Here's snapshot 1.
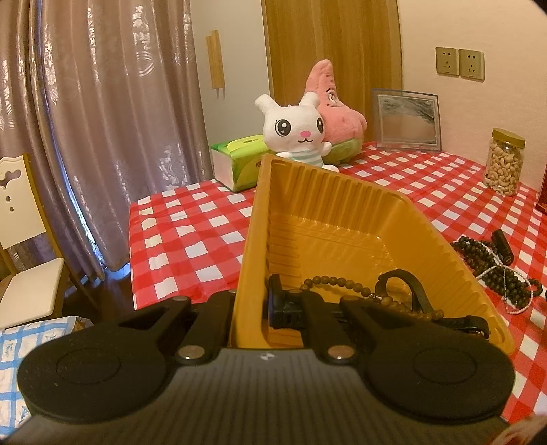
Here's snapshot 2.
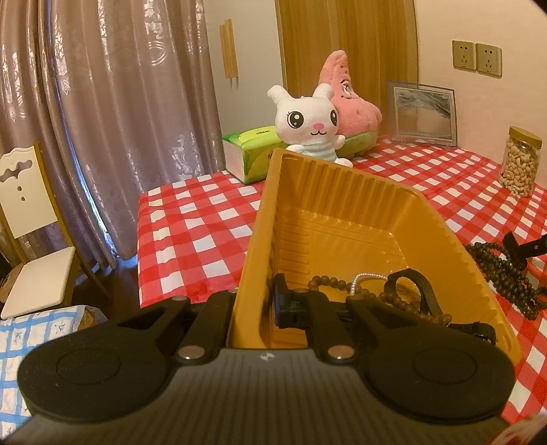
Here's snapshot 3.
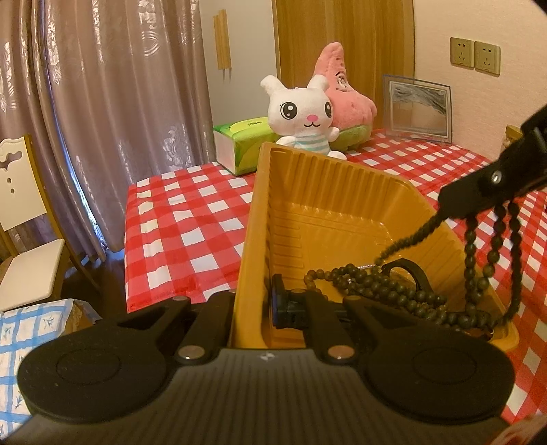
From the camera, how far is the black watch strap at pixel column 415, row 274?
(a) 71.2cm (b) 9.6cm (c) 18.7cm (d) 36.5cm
c
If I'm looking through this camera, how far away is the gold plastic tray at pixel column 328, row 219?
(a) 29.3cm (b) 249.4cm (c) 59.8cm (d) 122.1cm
a
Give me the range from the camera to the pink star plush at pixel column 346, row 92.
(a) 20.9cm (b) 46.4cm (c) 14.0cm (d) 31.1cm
b
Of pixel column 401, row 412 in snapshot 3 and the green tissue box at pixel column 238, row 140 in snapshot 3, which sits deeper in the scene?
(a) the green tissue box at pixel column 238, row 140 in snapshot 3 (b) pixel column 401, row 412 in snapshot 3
a
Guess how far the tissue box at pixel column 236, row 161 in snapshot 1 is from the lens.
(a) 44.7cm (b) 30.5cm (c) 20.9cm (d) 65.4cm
a
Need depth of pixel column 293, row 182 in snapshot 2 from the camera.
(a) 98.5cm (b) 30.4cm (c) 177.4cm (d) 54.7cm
b
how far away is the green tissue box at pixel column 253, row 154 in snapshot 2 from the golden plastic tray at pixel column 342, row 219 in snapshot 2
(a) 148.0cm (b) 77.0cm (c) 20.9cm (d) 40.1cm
c
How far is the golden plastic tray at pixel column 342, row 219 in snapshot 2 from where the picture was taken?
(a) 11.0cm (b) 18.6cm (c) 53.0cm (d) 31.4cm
d
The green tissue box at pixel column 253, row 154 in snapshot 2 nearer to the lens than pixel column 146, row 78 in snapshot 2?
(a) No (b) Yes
b
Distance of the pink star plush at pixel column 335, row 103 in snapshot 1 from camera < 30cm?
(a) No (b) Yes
a
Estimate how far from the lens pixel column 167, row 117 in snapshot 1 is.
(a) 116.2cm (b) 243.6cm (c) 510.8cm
a
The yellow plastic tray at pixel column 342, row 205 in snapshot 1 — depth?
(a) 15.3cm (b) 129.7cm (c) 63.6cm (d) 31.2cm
d
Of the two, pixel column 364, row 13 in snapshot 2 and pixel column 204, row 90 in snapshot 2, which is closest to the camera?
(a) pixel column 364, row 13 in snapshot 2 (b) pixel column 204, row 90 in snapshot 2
a
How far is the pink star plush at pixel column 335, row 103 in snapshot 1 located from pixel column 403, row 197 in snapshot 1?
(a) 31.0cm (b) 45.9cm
a
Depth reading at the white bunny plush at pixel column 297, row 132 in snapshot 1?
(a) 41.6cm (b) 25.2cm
a
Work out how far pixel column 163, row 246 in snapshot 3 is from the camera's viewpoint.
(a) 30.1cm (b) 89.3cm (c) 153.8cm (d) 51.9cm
a
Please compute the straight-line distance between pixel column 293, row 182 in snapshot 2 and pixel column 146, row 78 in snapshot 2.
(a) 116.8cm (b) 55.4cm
a
